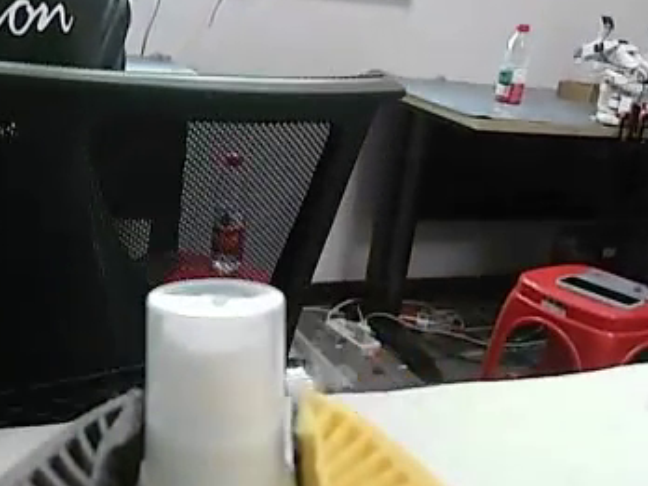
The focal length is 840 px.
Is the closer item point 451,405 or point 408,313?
point 451,405

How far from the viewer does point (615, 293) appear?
1.851 metres

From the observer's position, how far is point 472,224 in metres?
2.560

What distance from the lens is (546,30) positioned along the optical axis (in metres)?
2.567

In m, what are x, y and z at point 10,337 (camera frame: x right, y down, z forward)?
(-0.249, 0.076, 0.649)

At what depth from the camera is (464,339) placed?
2.399 meters

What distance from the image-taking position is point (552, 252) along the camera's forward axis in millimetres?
2577

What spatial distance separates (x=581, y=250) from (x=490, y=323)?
32.8cm

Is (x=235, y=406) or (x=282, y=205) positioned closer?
(x=235, y=406)

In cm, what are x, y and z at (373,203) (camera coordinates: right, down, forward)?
(14.2, -11.4, 246.1)

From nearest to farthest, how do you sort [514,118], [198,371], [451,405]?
[198,371] < [451,405] < [514,118]

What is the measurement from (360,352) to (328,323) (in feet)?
0.585

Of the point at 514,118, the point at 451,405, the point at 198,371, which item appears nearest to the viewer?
the point at 198,371

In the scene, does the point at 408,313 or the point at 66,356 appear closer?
the point at 66,356

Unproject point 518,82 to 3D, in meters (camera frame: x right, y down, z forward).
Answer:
(0.485, -0.403, 2.171)

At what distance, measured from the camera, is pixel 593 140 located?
2522mm

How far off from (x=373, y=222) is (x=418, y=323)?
31.8 centimetres

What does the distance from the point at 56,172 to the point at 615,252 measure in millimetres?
2031

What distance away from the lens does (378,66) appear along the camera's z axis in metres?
2.411

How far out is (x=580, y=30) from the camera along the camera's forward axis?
2.601m

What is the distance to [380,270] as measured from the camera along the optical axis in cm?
246.0

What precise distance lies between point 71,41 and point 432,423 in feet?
1.547

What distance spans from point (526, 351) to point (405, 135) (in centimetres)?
71.3
